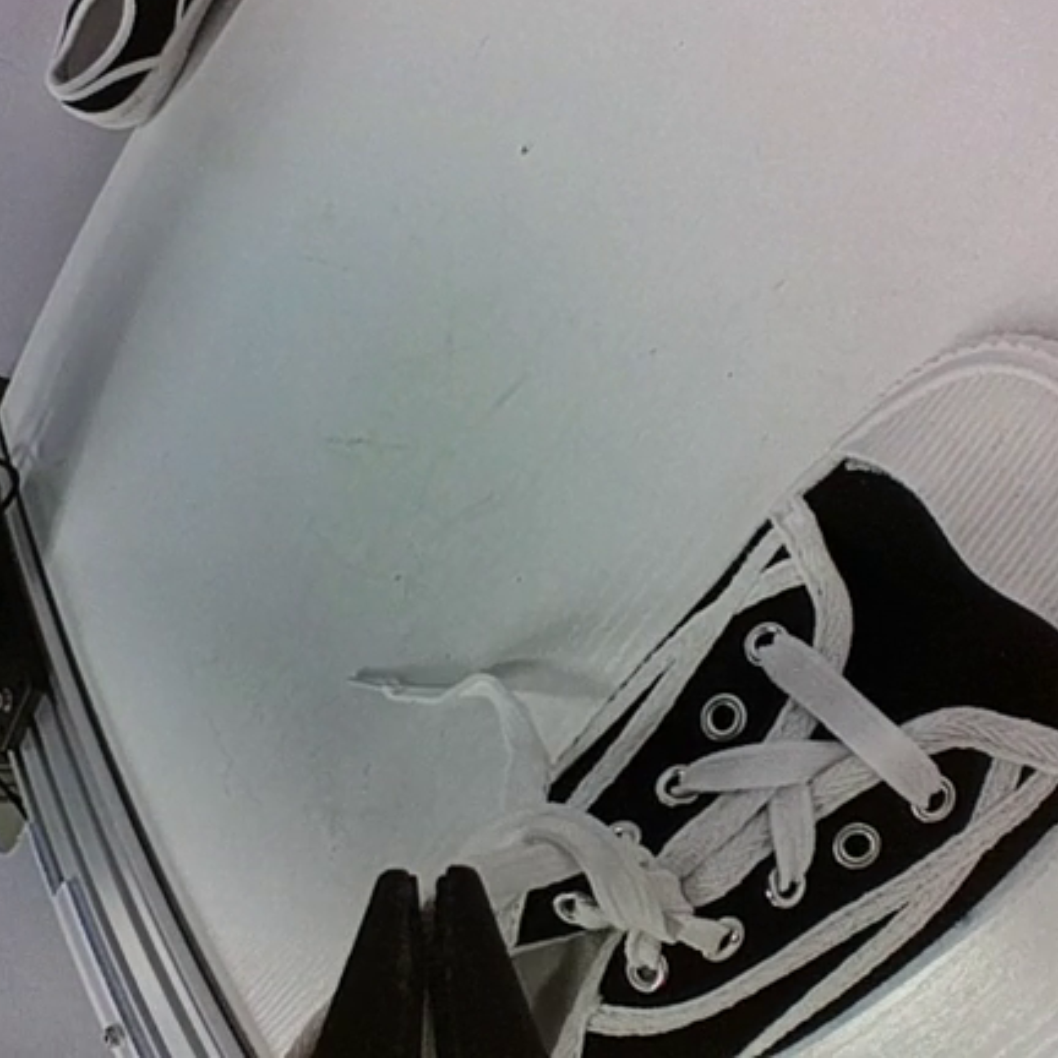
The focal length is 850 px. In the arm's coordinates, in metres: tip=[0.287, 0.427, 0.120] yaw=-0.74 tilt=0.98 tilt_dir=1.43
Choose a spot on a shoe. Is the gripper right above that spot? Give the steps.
Shoe: pixel (936, 647)
Where the gripper would land: (632, 842)
Error right in the image: about 0.048 m
Error up in the image: about 0.029 m
Image right, in the arm's axes = (cos(yaw), sin(yaw)) = (cos(-0.74), sin(-0.74)) = (0.738, -0.674)
Image up, in the arm's axes = (-sin(yaw), cos(yaw)) = (0.674, 0.738)
Move = error right * image right + error up * image up = 0.048 * (0.738, -0.674) + 0.029 * (0.674, 0.738) = (0.055, -0.011) m
Goal = tip + move = (0.287, 0.427) + (0.055, -0.011) = (0.342, 0.416) m
Length of the move = sqrt(0.055^2 + (-0.011)^2) = 0.056 m
Lined up (within 0.02 m)? 0.056 >= 0.02, so no
